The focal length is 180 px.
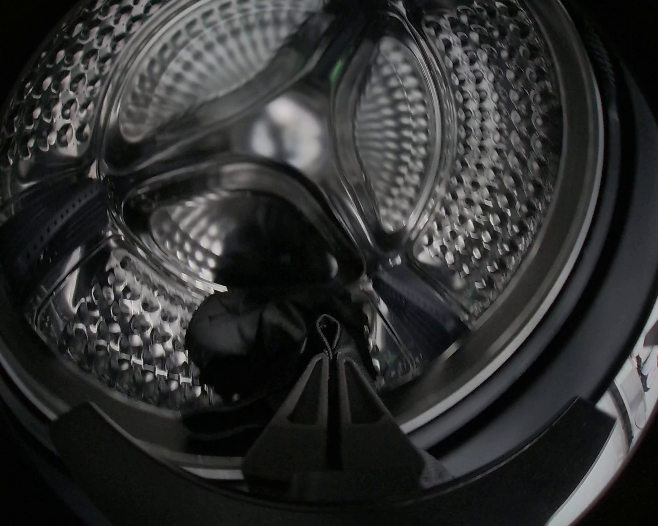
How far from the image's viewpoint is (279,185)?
18.8 centimetres

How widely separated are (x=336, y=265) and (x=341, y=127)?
0.19 meters

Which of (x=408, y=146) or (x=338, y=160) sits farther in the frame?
(x=408, y=146)

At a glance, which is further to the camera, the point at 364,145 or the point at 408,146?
the point at 408,146

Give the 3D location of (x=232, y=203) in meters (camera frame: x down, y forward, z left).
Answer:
(-0.068, 0.185, 0.111)

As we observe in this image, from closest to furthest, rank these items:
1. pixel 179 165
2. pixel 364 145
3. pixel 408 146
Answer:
1. pixel 179 165
2. pixel 364 145
3. pixel 408 146

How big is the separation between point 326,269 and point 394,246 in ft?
0.42

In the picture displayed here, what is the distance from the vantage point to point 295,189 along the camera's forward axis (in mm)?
195

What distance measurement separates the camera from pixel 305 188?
197 mm

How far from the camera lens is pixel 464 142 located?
206 mm

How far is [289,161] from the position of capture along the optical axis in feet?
0.58

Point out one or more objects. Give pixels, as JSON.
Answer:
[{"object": "drum", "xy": [480, 178]}, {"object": "dark garment", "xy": [254, 329]}]

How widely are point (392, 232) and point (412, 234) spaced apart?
0.04m

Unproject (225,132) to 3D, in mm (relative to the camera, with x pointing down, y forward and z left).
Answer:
(-132, 139, 104)

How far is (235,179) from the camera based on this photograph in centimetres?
17.0

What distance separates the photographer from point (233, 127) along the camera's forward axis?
139 millimetres

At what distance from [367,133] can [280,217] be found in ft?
0.50

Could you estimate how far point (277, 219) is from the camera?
0.21m
